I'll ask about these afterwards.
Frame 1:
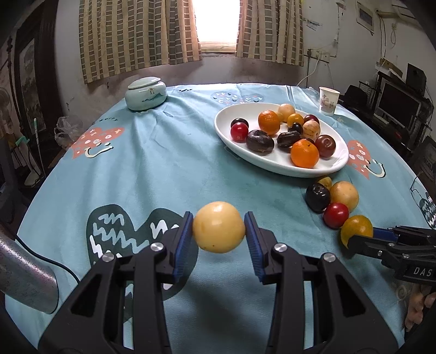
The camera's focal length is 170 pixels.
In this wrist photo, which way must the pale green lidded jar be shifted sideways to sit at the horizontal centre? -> right
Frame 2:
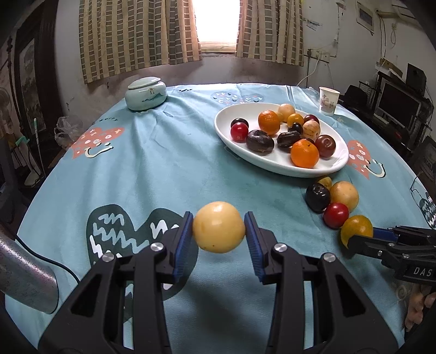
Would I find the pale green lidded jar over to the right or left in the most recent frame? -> left
